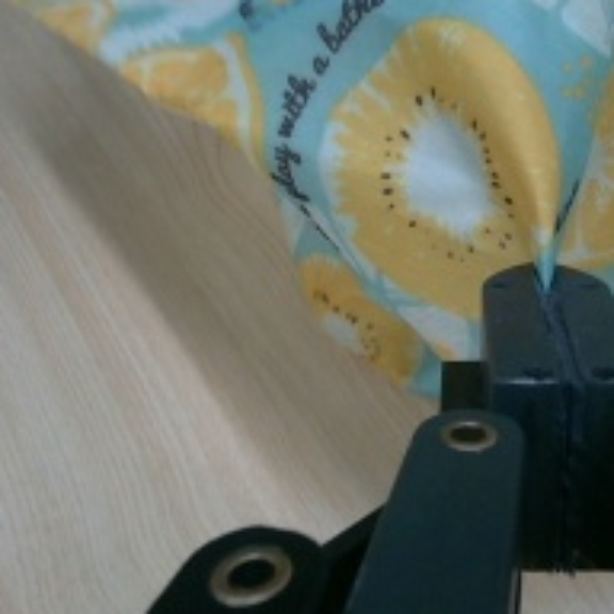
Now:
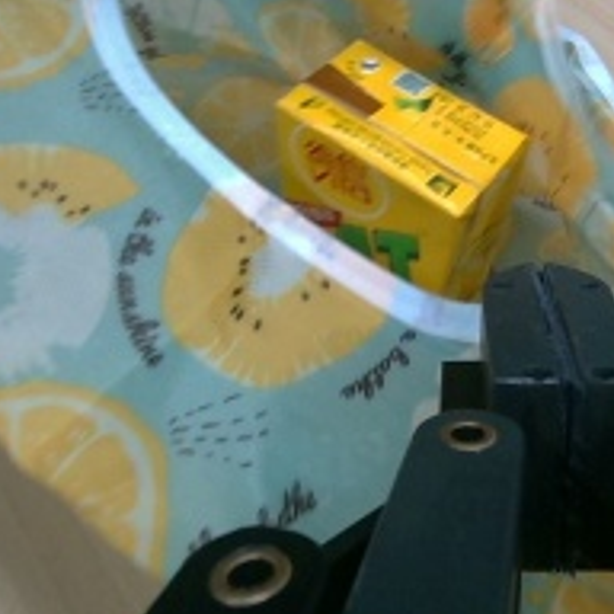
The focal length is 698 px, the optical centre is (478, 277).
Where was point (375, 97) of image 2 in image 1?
out of view
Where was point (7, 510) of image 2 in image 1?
[158, 307]
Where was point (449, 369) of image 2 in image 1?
on the gripper
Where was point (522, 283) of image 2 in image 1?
on the gripper
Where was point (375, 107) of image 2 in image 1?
out of view
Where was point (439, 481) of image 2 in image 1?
on the gripper
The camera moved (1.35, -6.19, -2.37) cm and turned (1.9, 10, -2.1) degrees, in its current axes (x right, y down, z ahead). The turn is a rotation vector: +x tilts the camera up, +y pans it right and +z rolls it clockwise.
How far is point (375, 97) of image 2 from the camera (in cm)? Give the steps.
Match in image 1: out of view, so can't triangulate
Estimated depth ≈ 19.8 cm
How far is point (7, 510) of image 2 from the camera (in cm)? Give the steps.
Match in image 1: (158, 307)
Lens distortion: small
Without the rotation = (158, 307) rotated by (-1.9, -10, 2.1) degrees = (-6, 319)
Disparity in y = 319 − 510 = -191 px
Pixels from centre = 319 − 277 = 42 px
Depth = (focal length × move down − pixels from centre × move ahead) ÷ disparity = (698 × (-6.19) − 42 × (-2.37)) ÷ (-191) = (-4320.62 − (-99.54)) ÷ (-191) = -4221.08 ÷ (-191) = 22.1 cm
